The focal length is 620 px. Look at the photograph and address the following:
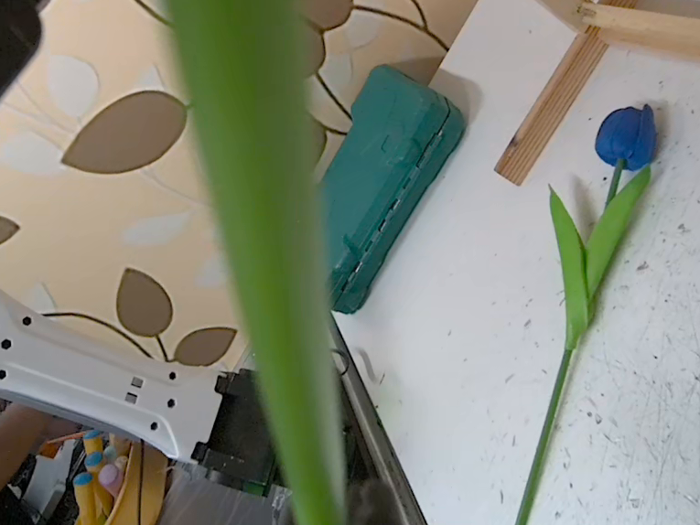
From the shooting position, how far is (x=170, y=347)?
34.50 inches

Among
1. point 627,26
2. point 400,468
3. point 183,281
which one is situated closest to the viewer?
point 627,26

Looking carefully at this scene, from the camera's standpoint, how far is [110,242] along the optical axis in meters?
0.771

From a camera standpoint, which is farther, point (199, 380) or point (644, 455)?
point (199, 380)

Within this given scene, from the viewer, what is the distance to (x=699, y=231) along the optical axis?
1.220 feet

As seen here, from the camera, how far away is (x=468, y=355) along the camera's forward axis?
0.508m

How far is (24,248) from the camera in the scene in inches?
29.31

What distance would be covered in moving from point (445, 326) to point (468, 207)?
4.22 inches

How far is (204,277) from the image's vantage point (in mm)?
832

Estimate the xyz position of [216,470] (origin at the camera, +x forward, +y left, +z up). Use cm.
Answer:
(51.5, 10.9, -15.3)

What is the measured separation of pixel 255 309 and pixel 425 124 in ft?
1.871

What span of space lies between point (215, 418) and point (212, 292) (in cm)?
33.7

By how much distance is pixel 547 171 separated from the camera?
0.496 meters

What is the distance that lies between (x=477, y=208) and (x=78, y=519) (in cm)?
78.4

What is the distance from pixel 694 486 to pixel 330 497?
32.4 centimetres

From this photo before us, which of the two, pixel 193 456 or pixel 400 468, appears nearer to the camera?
pixel 193 456

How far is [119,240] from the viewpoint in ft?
2.536

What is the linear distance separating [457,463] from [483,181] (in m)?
0.229

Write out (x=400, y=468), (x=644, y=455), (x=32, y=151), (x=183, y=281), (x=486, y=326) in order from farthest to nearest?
1. (x=183, y=281)
2. (x=32, y=151)
3. (x=400, y=468)
4. (x=486, y=326)
5. (x=644, y=455)

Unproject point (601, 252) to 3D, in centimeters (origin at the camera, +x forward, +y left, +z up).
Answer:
(41.0, -16.3, 0.8)

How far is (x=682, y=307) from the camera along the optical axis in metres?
0.366

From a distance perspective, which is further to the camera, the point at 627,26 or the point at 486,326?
the point at 486,326

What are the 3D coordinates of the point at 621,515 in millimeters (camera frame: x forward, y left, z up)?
(360, -147, -126)
